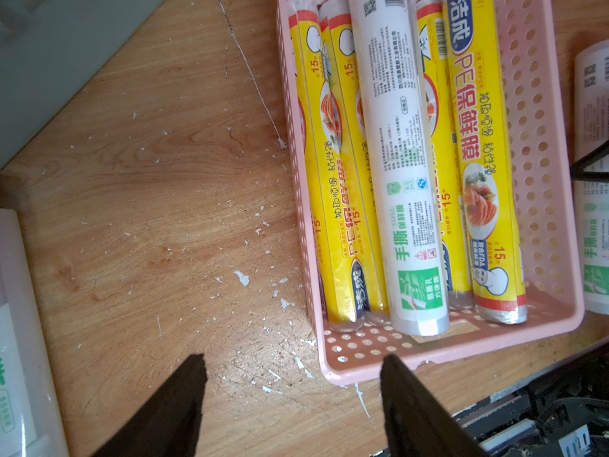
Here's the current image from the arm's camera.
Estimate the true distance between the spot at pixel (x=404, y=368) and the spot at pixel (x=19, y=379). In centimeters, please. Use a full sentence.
The distance separating the spot at pixel (x=404, y=368) and the spot at pixel (x=19, y=379) is roughly 29.3 centimetres.
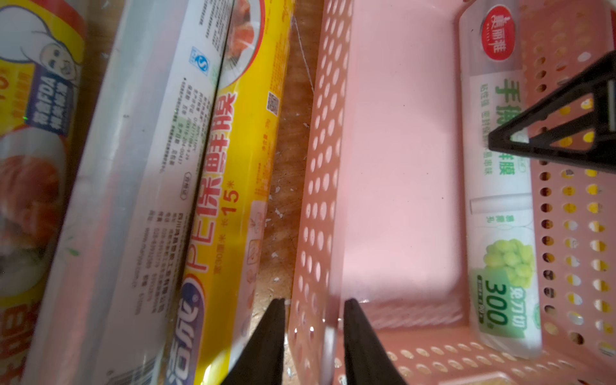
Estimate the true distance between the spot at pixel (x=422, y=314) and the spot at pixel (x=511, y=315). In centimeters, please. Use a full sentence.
The distance separating the spot at pixel (x=422, y=314) and the spot at pixel (x=511, y=315) is roughly 6.5 centimetres.
